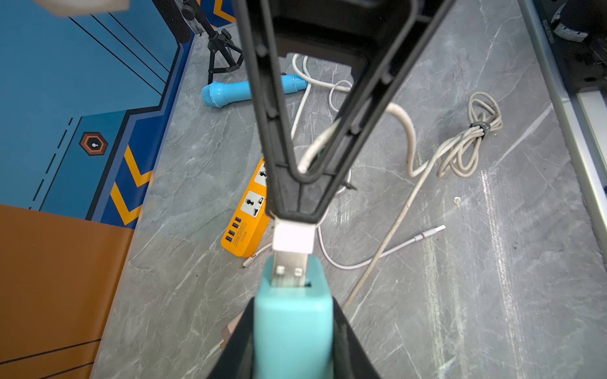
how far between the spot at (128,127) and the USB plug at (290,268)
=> 58.0 cm.
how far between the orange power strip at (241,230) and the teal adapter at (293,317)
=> 29.4 cm.
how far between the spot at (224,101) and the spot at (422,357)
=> 51.7 cm.
